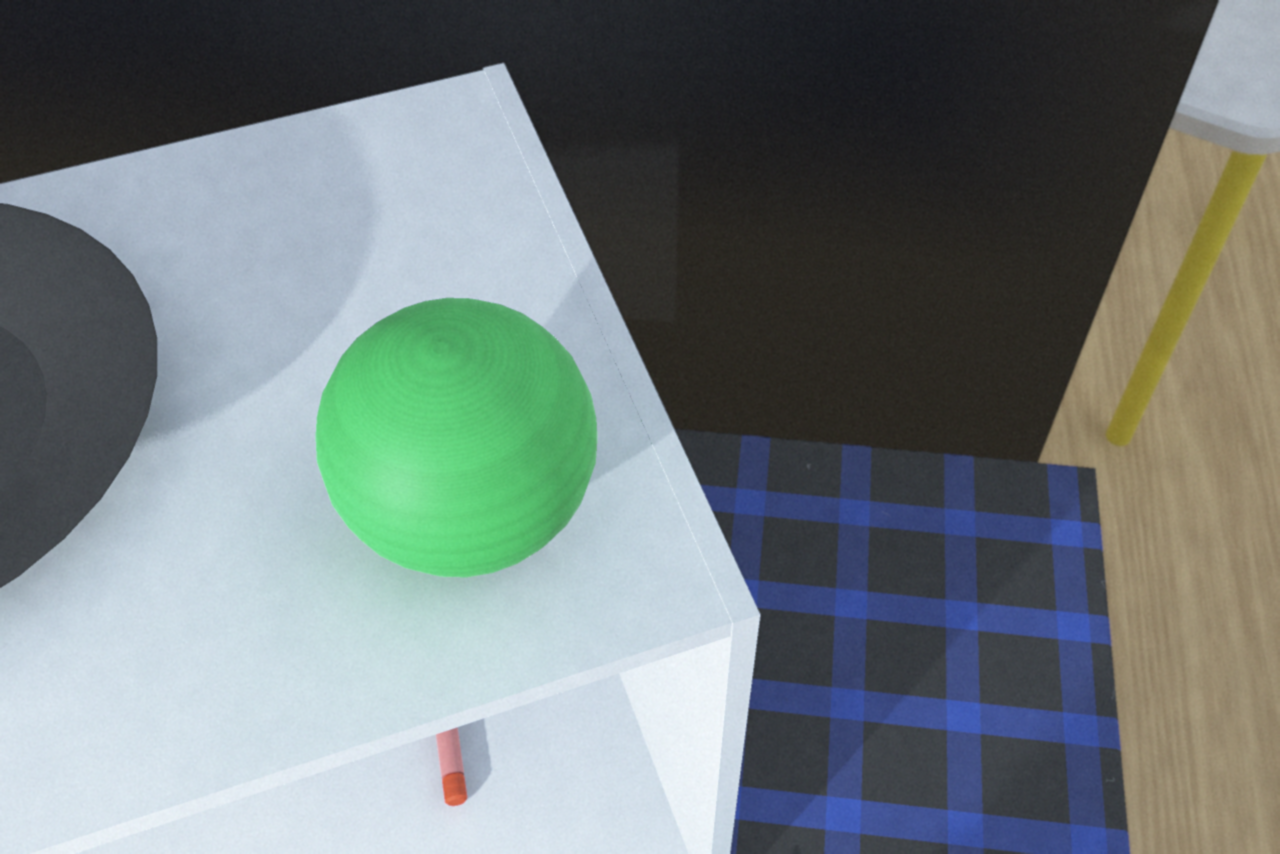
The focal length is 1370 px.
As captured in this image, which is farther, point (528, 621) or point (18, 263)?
point (18, 263)

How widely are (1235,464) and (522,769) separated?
1.205 metres

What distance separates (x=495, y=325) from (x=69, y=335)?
14.4cm

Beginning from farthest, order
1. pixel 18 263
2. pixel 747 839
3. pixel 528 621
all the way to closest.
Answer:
pixel 747 839, pixel 18 263, pixel 528 621

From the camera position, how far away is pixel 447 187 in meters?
0.426

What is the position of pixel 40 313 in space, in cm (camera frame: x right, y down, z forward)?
(-16.9, -3.2, 38.5)

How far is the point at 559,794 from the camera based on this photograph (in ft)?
1.748

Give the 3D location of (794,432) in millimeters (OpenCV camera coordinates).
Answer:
(92, 3, 813)

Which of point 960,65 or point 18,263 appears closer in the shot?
point 18,263

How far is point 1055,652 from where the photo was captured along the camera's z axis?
0.575m

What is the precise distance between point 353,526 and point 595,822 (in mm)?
253

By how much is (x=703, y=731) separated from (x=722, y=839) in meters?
0.065

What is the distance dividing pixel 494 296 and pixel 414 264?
28 mm

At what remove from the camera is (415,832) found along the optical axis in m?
0.524

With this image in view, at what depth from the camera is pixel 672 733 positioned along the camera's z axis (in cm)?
47.3

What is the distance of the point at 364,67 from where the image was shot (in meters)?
0.629

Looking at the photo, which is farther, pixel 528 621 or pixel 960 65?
pixel 960 65

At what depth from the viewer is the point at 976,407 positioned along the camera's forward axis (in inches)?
30.42

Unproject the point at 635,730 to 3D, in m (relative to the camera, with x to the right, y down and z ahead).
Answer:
(-0.002, 0.122, 0.548)

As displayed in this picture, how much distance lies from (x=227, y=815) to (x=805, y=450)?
29.6 cm

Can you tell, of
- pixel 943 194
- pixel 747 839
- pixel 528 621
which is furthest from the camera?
pixel 943 194

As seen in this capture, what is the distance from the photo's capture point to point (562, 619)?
0.335m

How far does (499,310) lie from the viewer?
316mm
